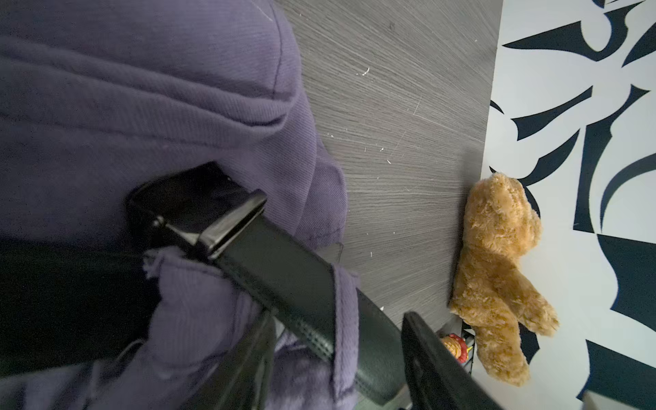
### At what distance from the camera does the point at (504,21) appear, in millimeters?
468

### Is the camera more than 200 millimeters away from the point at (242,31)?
no

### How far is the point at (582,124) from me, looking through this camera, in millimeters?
389

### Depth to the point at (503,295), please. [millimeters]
332

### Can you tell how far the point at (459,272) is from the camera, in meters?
0.400

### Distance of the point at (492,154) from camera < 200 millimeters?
no

